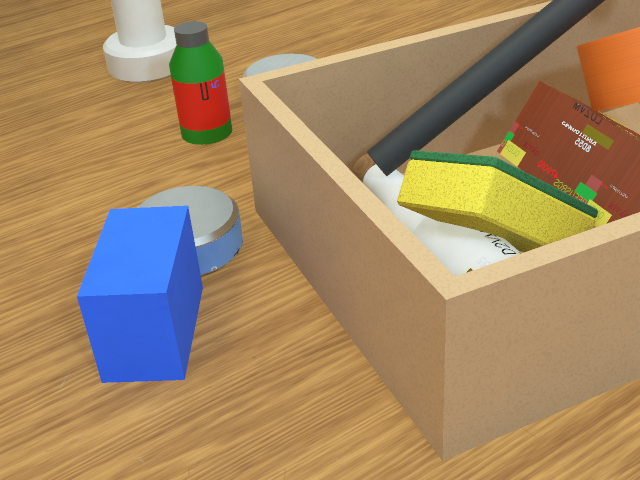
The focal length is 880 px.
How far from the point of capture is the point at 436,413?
0.496 metres

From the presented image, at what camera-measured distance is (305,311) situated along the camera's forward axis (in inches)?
24.64

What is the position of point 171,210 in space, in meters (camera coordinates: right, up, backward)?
(-0.103, 0.020, -0.610)

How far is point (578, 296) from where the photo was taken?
1.585 feet

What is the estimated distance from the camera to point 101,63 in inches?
39.67

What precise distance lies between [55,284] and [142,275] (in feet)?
0.495

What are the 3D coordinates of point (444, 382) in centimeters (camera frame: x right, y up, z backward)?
(6.7, -7.6, -47.2)

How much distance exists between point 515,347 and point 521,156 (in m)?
0.221

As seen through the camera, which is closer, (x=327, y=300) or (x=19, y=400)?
(x=19, y=400)

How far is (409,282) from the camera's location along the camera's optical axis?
1.563 ft

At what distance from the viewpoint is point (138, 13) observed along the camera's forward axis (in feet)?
3.044

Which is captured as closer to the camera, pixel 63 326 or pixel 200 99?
pixel 63 326

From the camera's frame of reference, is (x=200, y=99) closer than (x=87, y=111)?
Yes

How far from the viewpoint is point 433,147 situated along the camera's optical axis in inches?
30.06

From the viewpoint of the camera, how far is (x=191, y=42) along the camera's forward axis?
0.786m

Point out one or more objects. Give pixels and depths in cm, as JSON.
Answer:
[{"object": "block", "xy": [142, 295], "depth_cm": 53.6}]

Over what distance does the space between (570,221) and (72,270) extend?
0.373 m

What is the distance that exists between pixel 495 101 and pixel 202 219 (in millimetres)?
281
